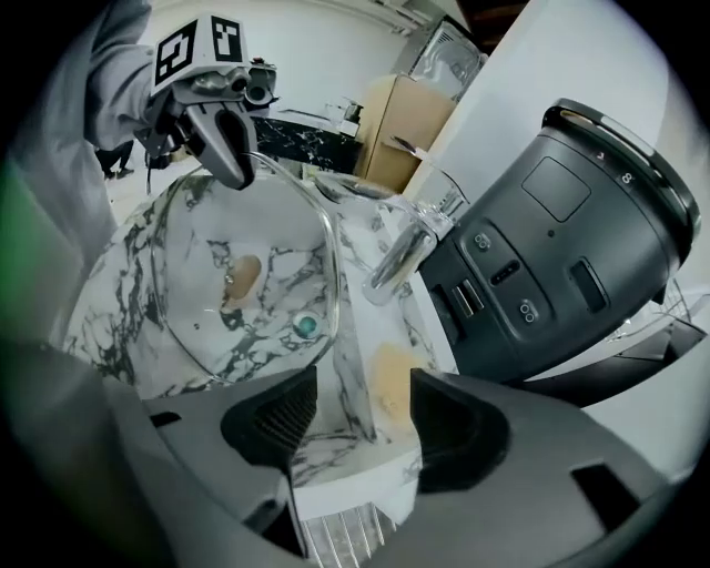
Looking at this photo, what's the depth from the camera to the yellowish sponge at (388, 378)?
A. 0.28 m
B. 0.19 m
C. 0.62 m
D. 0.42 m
B
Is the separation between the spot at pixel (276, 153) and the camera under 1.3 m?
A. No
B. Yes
B
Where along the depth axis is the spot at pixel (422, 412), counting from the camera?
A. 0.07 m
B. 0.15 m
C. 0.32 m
A
